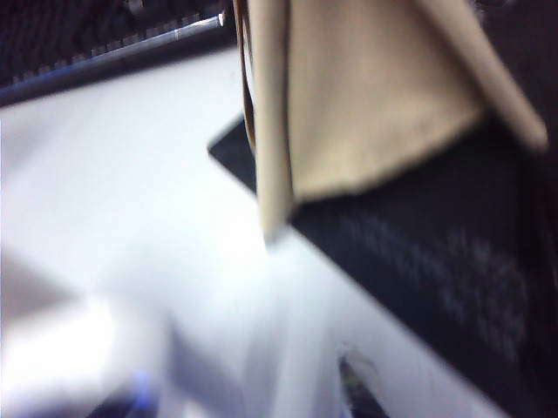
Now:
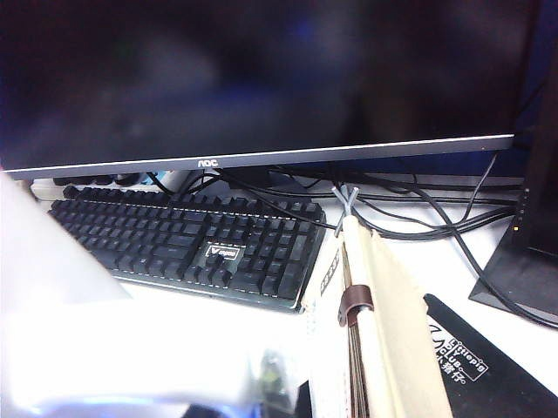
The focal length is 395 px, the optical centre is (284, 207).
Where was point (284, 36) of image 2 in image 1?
out of view
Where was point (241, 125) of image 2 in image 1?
out of view
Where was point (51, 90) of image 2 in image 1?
out of view
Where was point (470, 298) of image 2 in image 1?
out of view
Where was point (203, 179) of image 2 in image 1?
out of view
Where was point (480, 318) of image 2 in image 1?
out of view
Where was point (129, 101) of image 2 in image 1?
out of view
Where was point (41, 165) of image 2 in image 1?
out of view
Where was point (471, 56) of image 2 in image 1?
out of view
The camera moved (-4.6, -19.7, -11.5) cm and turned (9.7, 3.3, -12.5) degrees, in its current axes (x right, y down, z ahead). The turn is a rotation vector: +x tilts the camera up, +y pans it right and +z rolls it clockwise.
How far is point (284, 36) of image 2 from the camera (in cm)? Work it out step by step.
In image 1: out of view, so can't triangulate
Depth by eye: about 33.6 cm
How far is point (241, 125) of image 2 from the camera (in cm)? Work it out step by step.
In image 1: out of view, so can't triangulate
Depth by eye: about 40.4 cm
